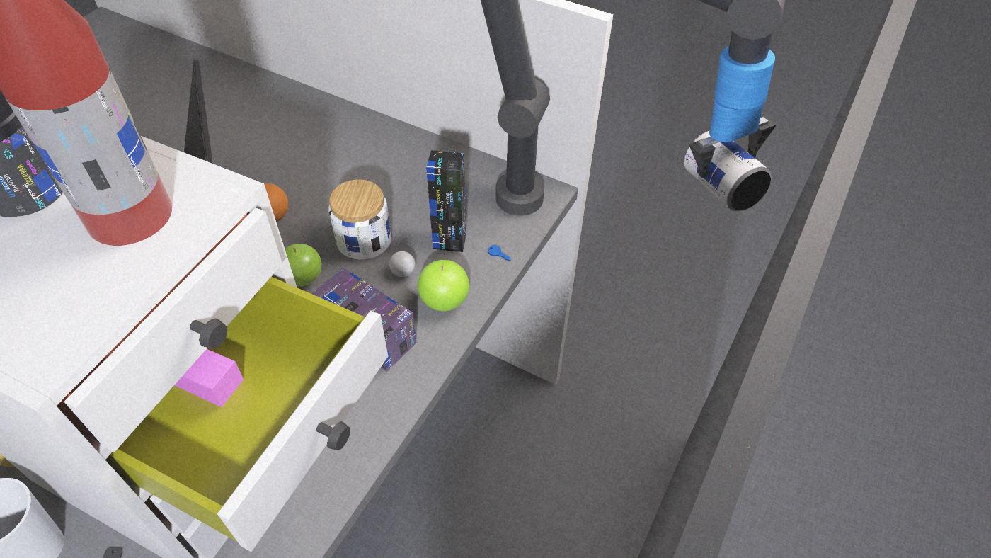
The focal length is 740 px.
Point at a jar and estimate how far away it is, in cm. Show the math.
Pixel: (359, 219)
Edge pixels: (352, 180), (368, 258)
Size in pixels = √((368 − 352)² + (258 − 180)²) = 80 px
True size ≈ 12.3 cm
Depth = focal length × true size ÷ size in pixels = 740 × 12.3 ÷ 80 = 113.8 cm
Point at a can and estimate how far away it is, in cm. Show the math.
Pixel: (732, 175)
Edge pixels: (709, 190), (745, 150)
Size in pixels = √((745 − 709)² + (190 − 150)²) = 54 px
True size ≈ 7.1 cm
Depth = focal length × true size ÷ size in pixels = 740 × 7.1 ÷ 54 = 97.3 cm
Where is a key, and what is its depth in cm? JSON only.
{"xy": [497, 252], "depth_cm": 117.9}
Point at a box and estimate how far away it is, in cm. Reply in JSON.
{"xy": [447, 200], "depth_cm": 109.5}
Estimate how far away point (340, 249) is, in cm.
116.6
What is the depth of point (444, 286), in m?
1.057
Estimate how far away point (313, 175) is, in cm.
129.1
